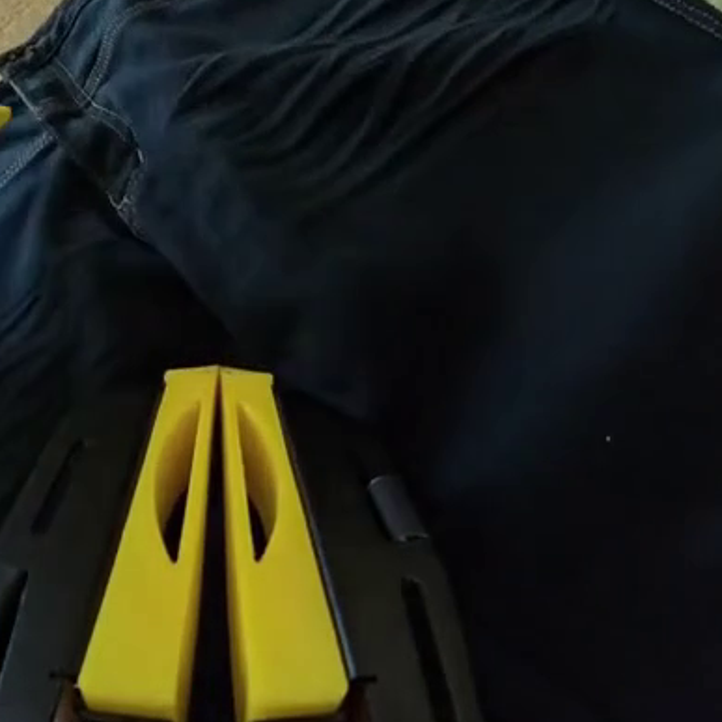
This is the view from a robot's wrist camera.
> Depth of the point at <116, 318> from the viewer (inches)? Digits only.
9.1
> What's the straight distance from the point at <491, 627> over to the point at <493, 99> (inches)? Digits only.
9.2
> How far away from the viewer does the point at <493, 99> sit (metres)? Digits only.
0.250
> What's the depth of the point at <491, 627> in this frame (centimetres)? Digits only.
17.3
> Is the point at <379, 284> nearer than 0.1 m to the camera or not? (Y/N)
N
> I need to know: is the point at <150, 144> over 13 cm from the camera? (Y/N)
Y
